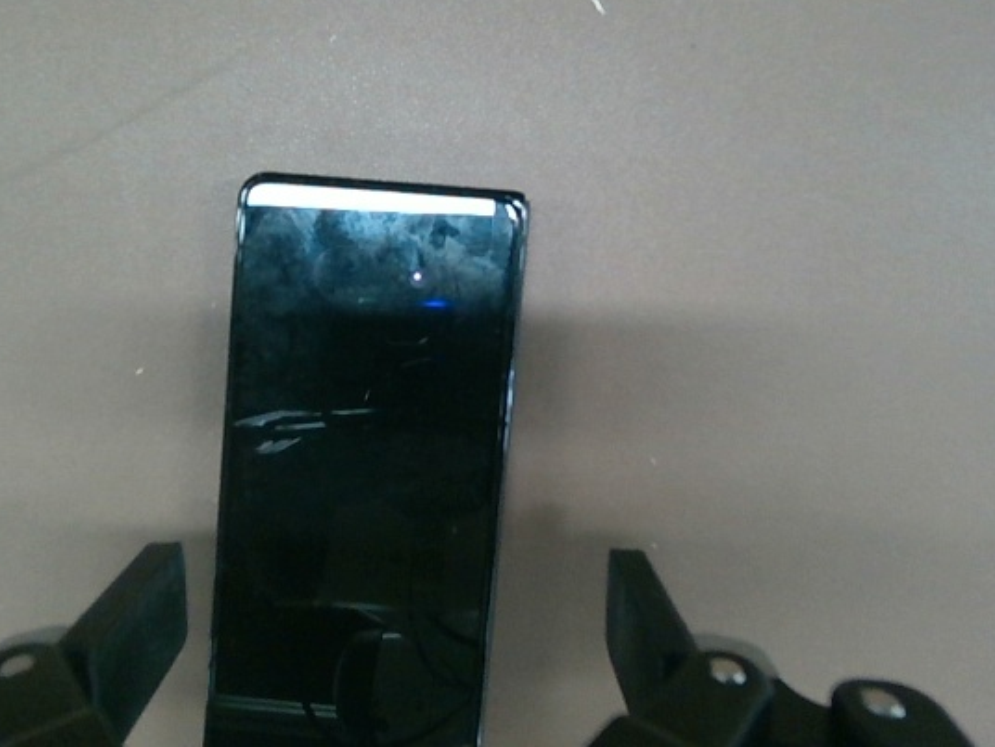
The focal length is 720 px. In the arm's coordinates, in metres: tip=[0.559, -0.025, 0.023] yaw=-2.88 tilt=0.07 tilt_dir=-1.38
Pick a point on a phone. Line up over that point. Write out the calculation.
Phone: at (368, 450)
Spot straight below the gripper: (406, 539)
Error right in the image ~ -0.009 m
Error up in the image ~ 0.023 m
Image right, in the arm's axes = (cos(yaw), sin(yaw)) = (cos(-2.88), sin(-2.88)) = (-0.966, -0.259)
Image up, in the arm's axes = (-sin(yaw), cos(yaw)) = (0.259, -0.966)
Move = error right * image right + error up * image up = -0.009 * (-0.966, -0.259) + 0.023 * (0.259, -0.966) = (0.015, -0.020) m
Target = tip + move = (0.559, -0.025) + (0.015, -0.020) = (0.574, -0.045) m
Length of the move = sqrt(0.015**2 + (-0.020)**2) = 0.025 m
Lined up already (within 0.02 m)? 0.025 >= 0.02, so no
